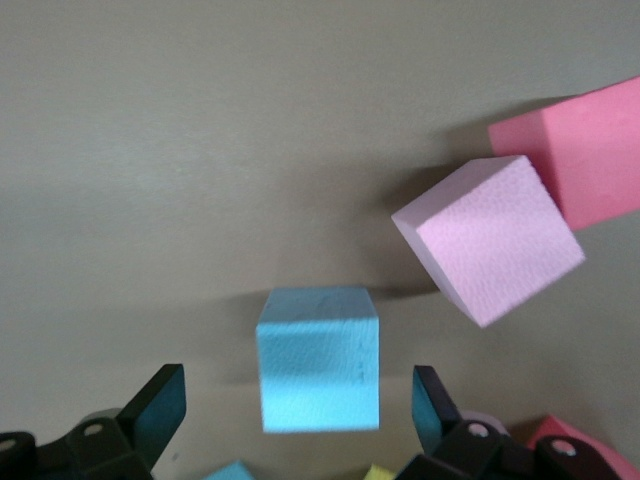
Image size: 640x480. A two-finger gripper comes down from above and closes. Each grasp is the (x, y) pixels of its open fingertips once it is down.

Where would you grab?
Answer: [[248, 351], [388, 347]]

